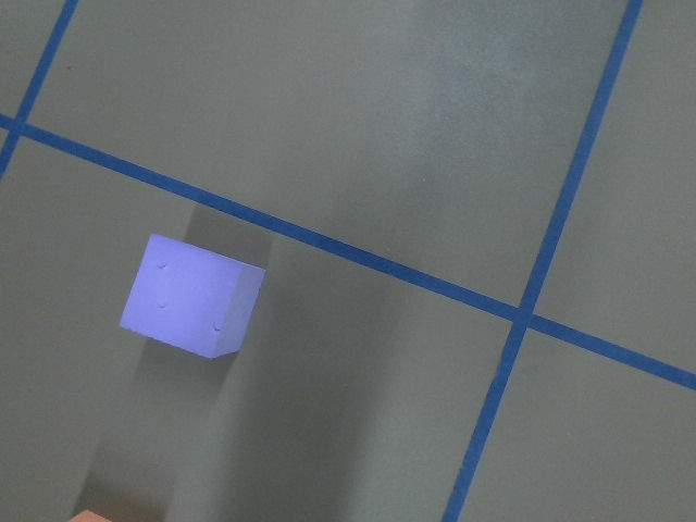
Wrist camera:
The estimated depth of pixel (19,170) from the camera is 0.383 m.
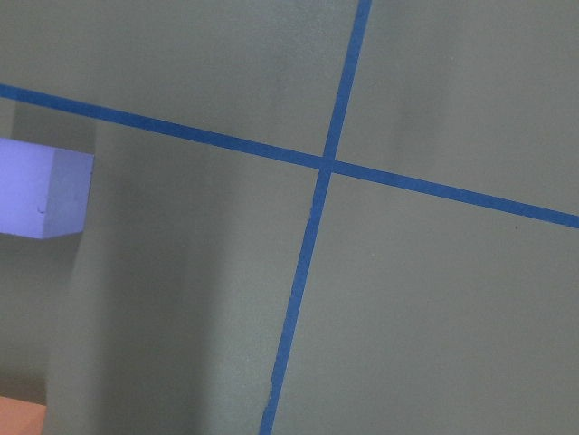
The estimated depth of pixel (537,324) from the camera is 0.350 m.
